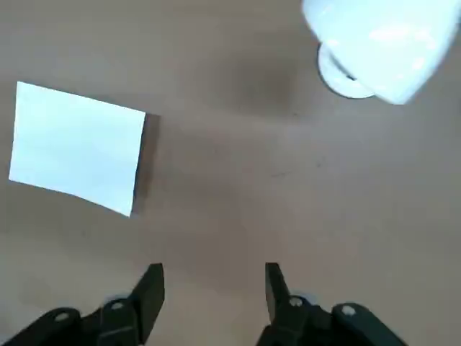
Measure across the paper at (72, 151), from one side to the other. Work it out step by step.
Physical span ≈ 20.6 cm
Edges: (63, 192), (86, 98)
Span in the image = √((86 - 63)² + (192 - 98)²) = 97 px
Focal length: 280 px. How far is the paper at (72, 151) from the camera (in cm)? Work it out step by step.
Distance = focal length · physical span / span in the image = 280 · 20.6 / 97 = 59.5 cm
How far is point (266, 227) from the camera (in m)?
0.544
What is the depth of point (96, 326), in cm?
9.5
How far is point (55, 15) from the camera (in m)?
0.539
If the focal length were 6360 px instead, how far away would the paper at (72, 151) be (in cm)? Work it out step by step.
Distance = focal length · physical span / span in the image = 6360 · 20.6 / 97 = 1350.7 cm
